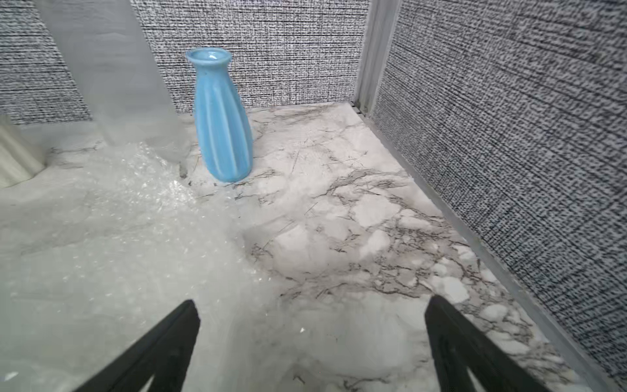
[INFO] the blue vase at (223, 128) offset left or right of the fingertips: Left by 0.083m.
[INFO] fingers-to-blue vase at (223, 128) vertical offset, gripper frame: Up by 0.041m.
[INFO] sensor-to-blue vase at (223, 128) distance: 0.219m.
